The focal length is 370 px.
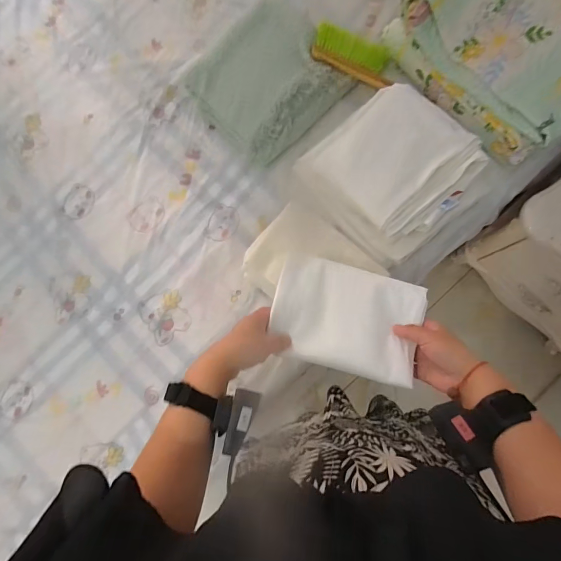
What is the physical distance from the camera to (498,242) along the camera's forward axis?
105.6cm

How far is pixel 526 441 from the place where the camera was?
0.359 m

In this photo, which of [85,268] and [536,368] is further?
[536,368]

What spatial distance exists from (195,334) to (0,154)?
68.2cm

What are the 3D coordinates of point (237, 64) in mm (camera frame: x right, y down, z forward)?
(-96, -487, 826)

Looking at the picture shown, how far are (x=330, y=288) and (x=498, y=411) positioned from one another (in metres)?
0.248

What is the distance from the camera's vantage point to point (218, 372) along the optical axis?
0.436 metres

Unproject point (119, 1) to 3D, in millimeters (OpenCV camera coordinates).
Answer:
(-414, -715, 944)

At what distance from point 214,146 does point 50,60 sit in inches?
19.97

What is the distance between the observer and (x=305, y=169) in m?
0.785

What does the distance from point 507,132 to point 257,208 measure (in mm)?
525

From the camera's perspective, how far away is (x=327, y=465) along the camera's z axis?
15.63 inches

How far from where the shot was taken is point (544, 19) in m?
0.688

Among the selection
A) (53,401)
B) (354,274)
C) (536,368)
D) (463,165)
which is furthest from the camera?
(536,368)

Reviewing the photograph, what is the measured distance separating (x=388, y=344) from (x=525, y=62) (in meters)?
0.668

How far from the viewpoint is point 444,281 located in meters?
1.296

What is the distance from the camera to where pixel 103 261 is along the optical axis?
86.6 centimetres

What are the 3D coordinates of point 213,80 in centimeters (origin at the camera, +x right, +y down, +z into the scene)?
(-15.4, -45.8, 84.2)

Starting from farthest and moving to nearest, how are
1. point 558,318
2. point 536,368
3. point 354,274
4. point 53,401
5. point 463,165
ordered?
1. point 536,368
2. point 558,318
3. point 53,401
4. point 463,165
5. point 354,274

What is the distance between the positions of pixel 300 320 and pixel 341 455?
179 mm

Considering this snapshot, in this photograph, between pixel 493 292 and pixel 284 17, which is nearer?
pixel 284 17

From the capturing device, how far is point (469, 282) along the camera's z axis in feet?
4.060

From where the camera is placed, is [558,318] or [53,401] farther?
[558,318]
